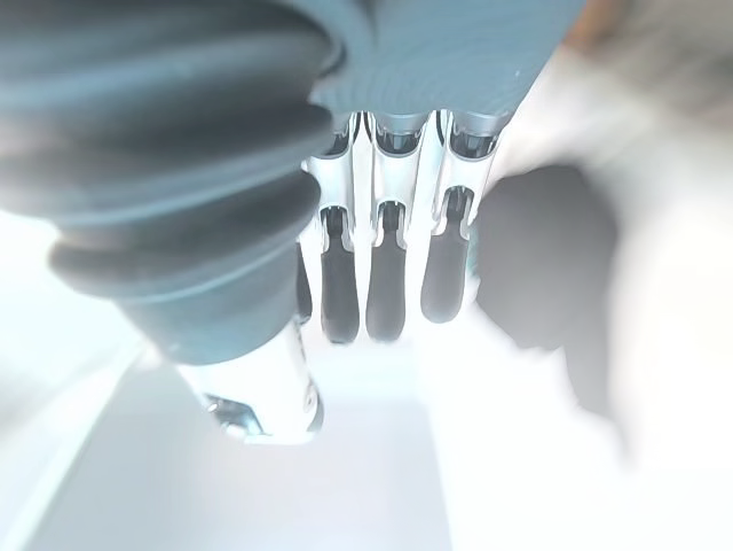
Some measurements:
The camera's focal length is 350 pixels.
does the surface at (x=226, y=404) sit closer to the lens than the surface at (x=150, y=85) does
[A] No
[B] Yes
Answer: A
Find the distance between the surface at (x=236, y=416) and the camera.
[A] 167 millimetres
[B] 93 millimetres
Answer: B
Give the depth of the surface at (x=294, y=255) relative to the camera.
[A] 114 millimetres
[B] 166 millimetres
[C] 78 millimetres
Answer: C
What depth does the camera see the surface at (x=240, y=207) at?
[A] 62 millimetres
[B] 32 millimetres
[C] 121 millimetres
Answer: A
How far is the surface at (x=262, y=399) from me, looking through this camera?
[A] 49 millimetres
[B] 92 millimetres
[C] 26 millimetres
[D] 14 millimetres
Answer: B
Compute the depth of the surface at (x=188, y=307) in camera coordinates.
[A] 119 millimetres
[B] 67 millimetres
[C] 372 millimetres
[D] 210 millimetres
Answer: B
